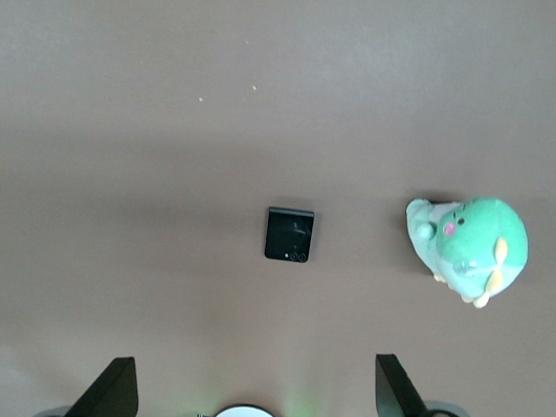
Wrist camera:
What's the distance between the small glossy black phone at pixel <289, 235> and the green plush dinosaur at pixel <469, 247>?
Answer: 26.7cm
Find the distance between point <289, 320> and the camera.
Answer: 69.4cm
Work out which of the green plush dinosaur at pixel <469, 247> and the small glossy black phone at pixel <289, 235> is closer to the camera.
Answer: The green plush dinosaur
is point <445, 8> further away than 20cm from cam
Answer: Yep
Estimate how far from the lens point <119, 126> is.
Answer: 61.9cm
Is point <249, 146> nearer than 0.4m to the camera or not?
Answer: Nope
